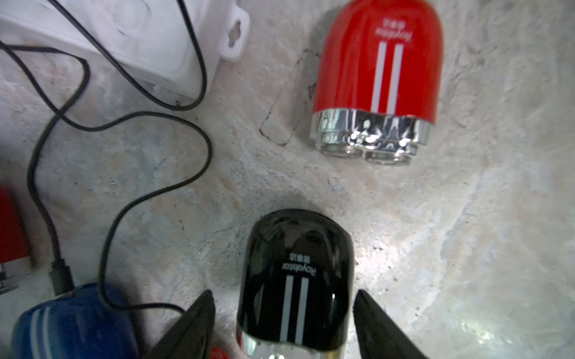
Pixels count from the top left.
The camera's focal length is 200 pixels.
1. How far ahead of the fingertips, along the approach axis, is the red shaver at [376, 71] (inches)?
1.4in
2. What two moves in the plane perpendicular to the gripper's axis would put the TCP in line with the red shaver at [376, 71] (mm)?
right 40mm, up 89mm
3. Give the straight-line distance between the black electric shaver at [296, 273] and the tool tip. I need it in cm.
2.0cm
